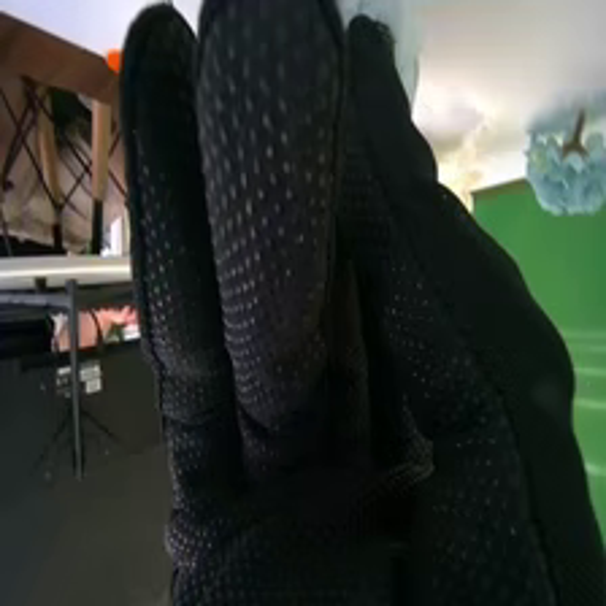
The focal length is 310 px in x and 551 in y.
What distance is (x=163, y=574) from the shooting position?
731mm

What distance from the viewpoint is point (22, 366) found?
1.944ft

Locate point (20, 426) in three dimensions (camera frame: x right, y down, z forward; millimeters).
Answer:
(-549, 135, 583)

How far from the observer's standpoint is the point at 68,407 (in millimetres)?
629

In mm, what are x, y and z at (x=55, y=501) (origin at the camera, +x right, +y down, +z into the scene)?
(-505, 228, 610)

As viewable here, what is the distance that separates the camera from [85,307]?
0.612 m

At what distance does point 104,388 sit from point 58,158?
38.8 cm

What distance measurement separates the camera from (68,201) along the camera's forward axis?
0.806m

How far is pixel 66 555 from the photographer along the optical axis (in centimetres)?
61.8

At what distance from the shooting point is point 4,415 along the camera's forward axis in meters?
0.571

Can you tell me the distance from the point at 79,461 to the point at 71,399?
74 mm

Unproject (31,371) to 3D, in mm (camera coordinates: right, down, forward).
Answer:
(-543, 79, 598)

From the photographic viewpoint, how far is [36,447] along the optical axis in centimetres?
59.6

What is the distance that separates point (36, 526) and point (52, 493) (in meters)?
0.038

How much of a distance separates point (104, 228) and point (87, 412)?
232mm

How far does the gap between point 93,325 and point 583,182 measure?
2.657 feet

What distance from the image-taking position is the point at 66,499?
0.620 metres

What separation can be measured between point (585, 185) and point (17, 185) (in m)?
1.024
